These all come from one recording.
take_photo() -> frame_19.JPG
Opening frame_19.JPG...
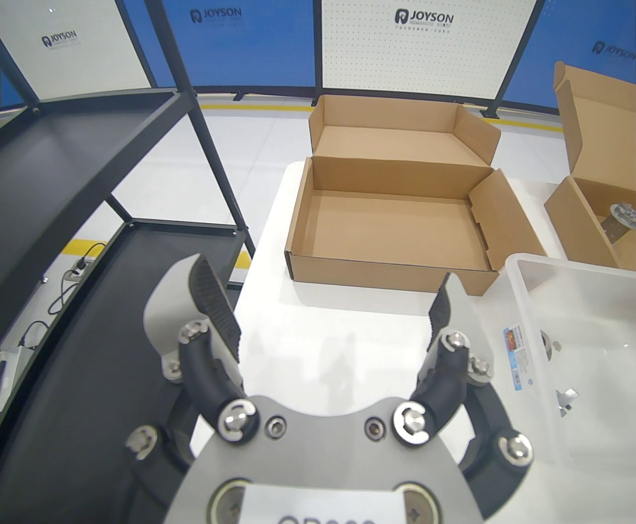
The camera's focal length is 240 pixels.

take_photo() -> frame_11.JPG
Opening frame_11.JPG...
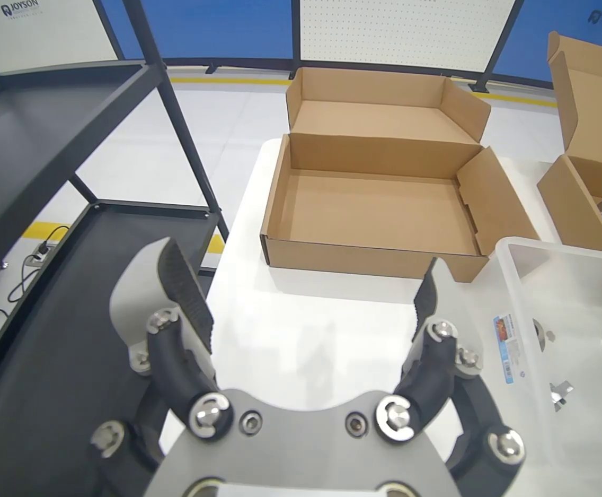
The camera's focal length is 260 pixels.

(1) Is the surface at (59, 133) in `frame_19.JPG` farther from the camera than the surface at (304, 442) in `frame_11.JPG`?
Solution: Yes.
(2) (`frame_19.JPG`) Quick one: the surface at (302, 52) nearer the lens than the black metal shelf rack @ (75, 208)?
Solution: No.
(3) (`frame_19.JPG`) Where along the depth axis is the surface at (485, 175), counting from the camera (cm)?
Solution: About 39.7 cm.
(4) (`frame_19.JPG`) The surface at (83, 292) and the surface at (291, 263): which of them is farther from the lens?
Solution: The surface at (83, 292).
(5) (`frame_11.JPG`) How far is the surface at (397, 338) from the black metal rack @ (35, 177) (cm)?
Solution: About 44.3 cm.
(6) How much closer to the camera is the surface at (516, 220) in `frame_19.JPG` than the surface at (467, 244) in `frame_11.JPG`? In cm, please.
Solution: 5.0 cm.
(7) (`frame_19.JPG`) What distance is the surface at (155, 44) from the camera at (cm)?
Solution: About 153.8 cm.
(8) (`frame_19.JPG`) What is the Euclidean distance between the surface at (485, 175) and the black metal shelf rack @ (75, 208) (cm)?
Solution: About 60.0 cm.
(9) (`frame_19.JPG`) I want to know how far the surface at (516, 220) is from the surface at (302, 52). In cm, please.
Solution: About 197.3 cm.
